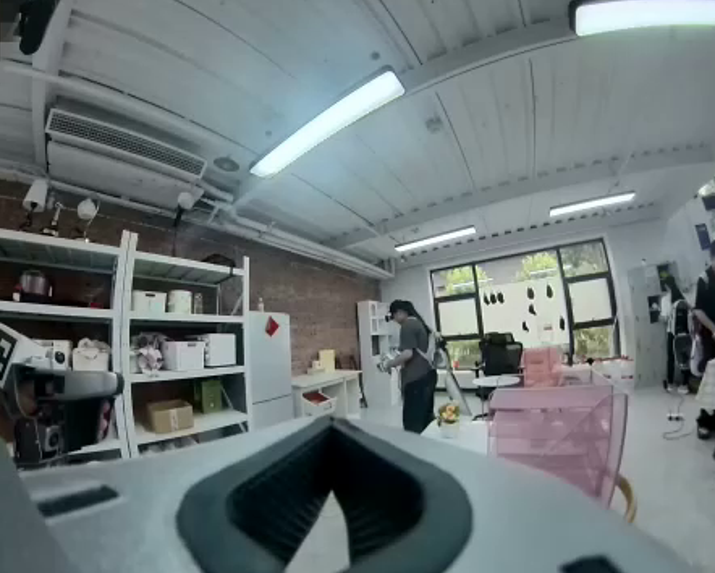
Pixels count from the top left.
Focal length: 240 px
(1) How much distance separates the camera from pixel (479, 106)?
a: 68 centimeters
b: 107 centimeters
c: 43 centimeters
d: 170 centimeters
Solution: d: 170 centimeters
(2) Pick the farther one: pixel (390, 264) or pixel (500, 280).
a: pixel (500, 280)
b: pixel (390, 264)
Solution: b: pixel (390, 264)
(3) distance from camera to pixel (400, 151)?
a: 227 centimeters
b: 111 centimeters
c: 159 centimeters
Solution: a: 227 centimeters
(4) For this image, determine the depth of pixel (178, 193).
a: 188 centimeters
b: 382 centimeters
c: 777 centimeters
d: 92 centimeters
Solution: a: 188 centimeters
